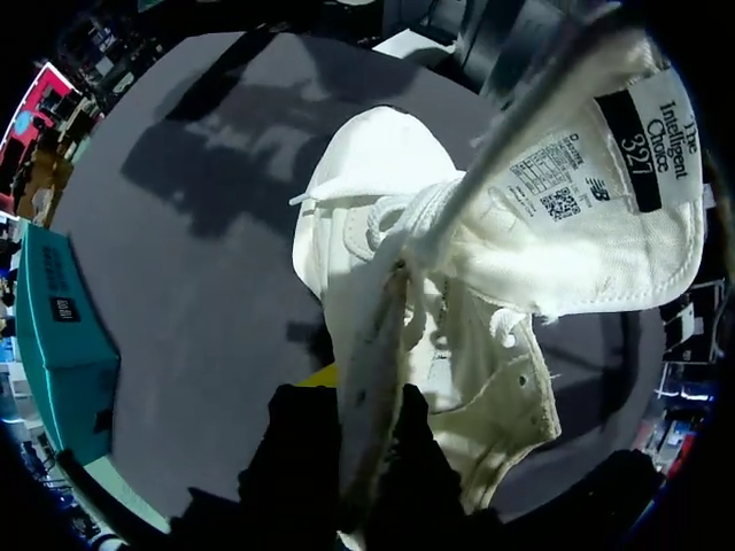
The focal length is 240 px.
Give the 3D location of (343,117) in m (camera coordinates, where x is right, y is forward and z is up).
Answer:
(-0.018, 0.246, 0.187)

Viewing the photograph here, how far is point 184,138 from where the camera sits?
0.803ft

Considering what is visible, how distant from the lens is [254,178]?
234 millimetres

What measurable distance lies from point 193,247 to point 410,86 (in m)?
0.344

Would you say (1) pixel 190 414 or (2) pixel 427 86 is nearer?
(1) pixel 190 414

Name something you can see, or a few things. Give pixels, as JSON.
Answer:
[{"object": "white lace-up sneaker", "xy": [379, 195]}]

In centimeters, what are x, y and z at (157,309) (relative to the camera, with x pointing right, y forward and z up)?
(-24.0, 21.4, -4.1)

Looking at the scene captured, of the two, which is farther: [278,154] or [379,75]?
[379,75]

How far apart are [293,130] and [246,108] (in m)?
0.097

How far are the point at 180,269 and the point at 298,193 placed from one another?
159 millimetres

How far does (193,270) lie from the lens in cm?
22.1

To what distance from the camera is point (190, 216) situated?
0.750 feet

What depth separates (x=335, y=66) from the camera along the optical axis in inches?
10.31

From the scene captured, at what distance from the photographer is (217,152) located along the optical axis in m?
0.240

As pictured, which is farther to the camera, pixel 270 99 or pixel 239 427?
pixel 270 99

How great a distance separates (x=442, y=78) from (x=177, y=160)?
404mm

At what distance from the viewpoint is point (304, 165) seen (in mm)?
236

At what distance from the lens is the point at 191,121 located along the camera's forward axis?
0.249 metres
